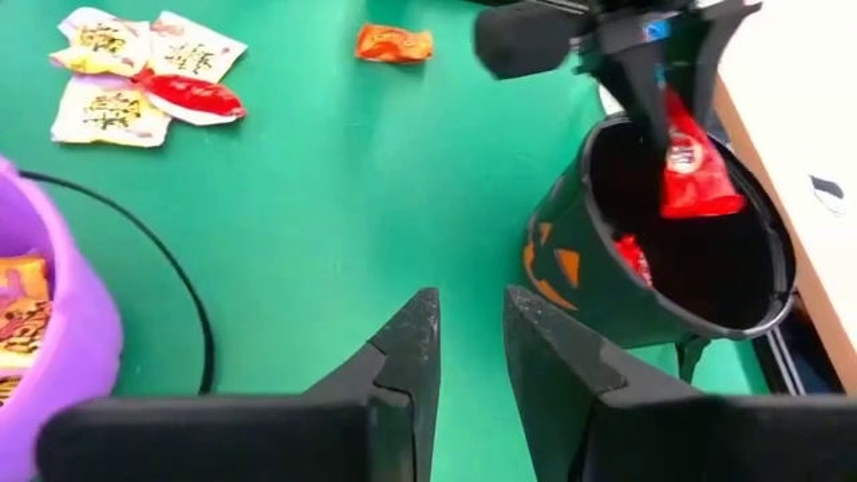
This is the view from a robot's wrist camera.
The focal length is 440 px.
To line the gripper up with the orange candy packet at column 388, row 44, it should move 0.05 m to the left and 0.09 m up.
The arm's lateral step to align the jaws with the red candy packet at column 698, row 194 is 0.14 m to the right.
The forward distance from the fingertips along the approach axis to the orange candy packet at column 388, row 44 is 0.41 m.
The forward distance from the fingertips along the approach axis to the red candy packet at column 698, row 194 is 0.13 m.
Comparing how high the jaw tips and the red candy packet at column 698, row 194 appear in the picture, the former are lower.
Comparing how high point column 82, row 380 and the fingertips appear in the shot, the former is lower.
